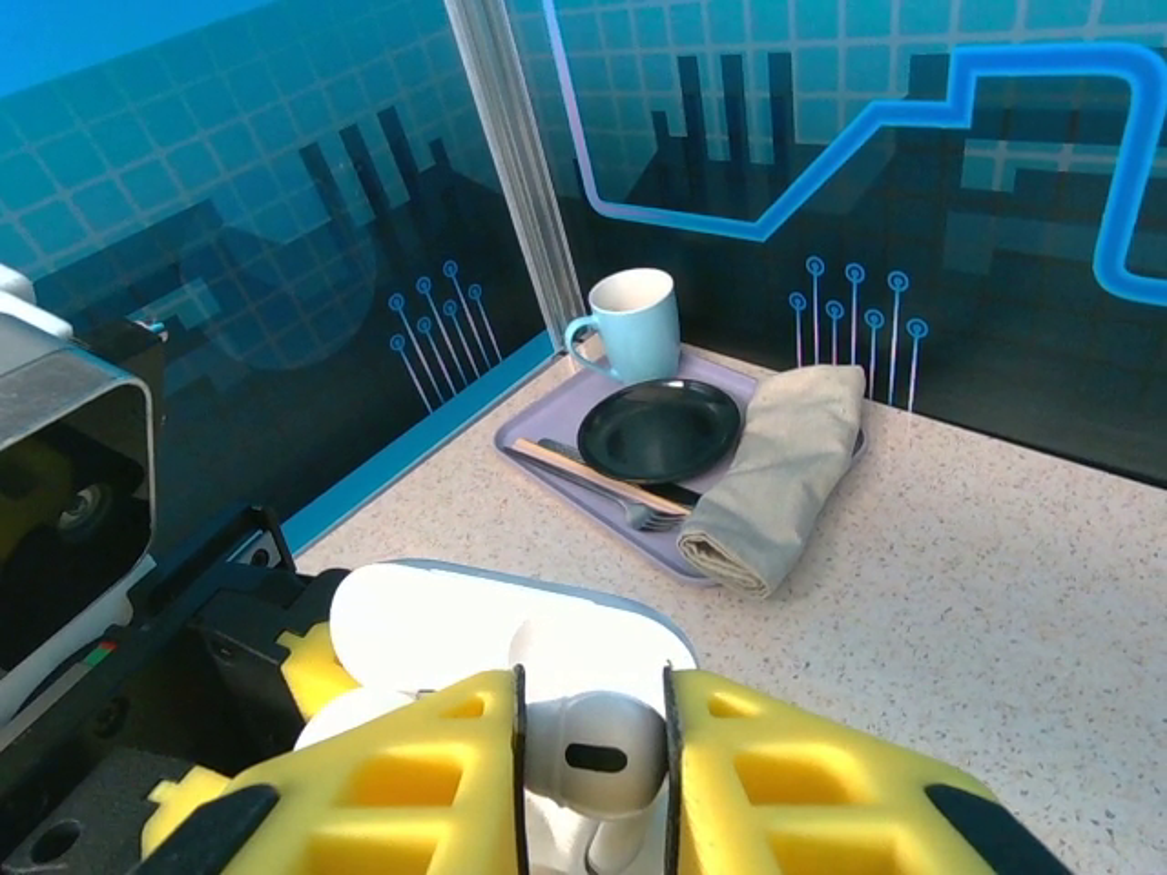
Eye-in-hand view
The horizontal direction the grey napkin located at (748, 529) must move in the image to reach the lilac tray located at (557, 414) is left.
the on-screen vertical direction for getting the grey napkin located at (748, 529) to the pale blue mug is up
Given the location of the pale blue mug located at (633, 318), the move that brings the dark plate located at (662, 429) there in camera terms is 1.1 inches to the left, 4.1 inches up and 0.1 inches back.
